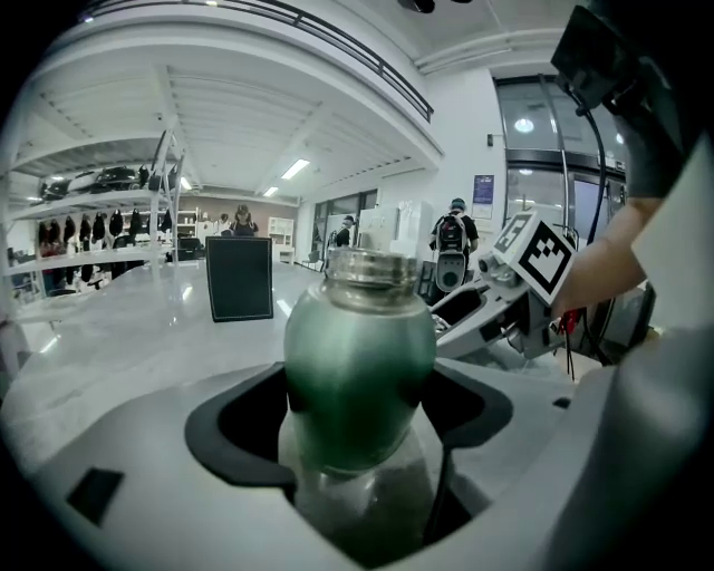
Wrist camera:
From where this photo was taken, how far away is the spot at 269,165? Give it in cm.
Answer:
about 328.4 cm
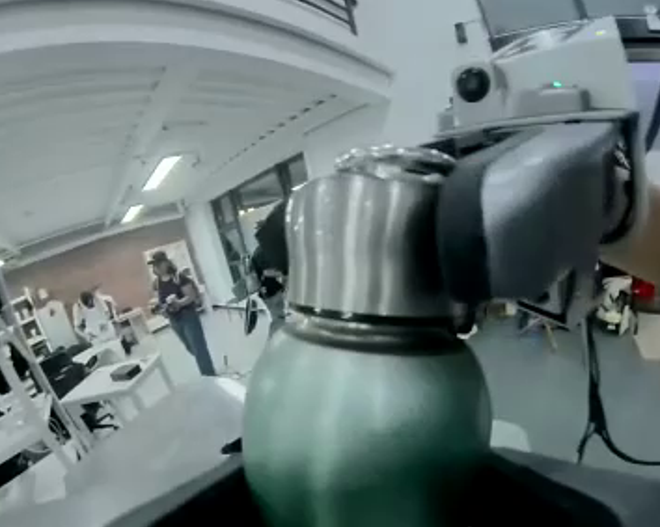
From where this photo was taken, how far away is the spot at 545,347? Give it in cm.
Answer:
about 190.0 cm
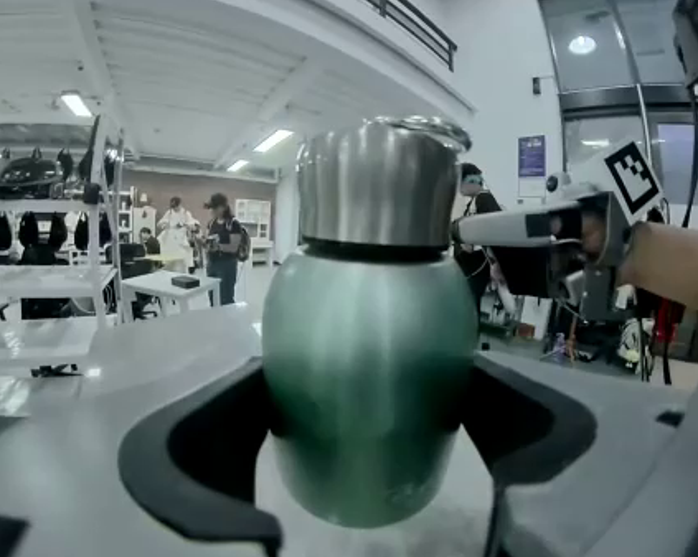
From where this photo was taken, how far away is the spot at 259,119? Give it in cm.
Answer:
about 274.2 cm
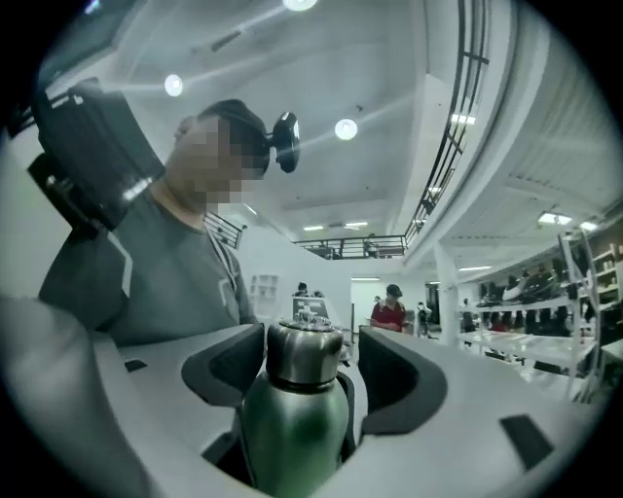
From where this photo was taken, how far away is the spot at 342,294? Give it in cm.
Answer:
about 366.8 cm
